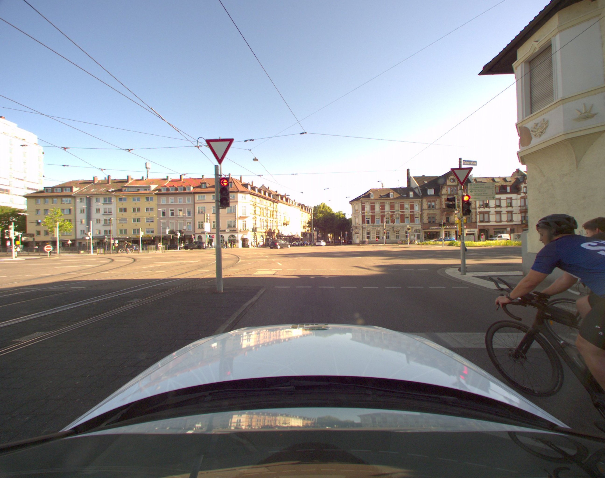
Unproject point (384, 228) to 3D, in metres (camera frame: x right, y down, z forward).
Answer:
(17.92, -2.12, 52.47)

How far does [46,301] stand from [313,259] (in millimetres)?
12389

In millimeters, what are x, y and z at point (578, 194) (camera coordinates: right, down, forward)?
(7322, -1157, 6107)

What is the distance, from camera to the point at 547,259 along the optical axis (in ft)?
6.14

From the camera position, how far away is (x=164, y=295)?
19.8 ft

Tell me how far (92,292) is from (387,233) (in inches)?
2361

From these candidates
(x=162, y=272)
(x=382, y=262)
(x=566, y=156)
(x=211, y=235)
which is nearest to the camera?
(x=566, y=156)

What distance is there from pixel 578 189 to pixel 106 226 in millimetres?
79006

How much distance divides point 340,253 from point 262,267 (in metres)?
10.7

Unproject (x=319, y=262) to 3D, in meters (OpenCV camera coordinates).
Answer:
(0.77, 1.49, 13.53)

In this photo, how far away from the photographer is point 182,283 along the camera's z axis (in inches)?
302

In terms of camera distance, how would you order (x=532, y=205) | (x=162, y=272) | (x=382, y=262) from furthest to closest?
(x=382, y=262) → (x=162, y=272) → (x=532, y=205)

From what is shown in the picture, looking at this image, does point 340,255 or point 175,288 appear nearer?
point 175,288

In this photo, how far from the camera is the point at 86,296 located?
5.95 meters

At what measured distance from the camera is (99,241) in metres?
59.4

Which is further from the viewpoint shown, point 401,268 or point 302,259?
point 302,259

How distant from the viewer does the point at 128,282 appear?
813 cm

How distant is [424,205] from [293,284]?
193 ft

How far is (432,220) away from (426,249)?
1487 inches

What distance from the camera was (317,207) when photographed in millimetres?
70365

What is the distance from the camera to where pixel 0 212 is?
6497 cm

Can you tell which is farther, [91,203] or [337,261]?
[91,203]

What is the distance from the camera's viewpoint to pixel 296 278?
854 cm
